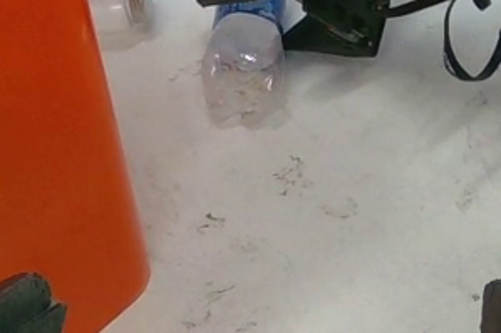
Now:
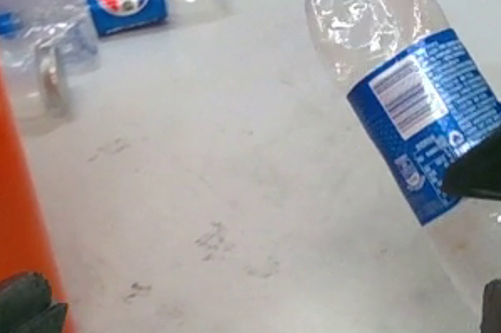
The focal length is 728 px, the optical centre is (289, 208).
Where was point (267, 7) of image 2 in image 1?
out of view
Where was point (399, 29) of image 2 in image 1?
moved
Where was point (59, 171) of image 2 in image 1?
[139, 90]
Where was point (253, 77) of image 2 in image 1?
hidden
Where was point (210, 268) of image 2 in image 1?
[286, 204]
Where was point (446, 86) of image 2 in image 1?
moved
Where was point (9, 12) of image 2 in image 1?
out of view
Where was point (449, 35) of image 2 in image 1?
moved
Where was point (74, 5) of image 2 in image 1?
out of view
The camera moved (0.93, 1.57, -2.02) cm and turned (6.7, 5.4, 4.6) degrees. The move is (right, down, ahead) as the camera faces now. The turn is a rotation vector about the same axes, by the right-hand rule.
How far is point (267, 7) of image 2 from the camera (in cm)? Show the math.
In image 1: out of view, so can't triangulate
Estimated depth: about 77.4 cm
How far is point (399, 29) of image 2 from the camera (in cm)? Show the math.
In image 1: it moved, so can't triangulate
Estimated depth: about 34.3 cm
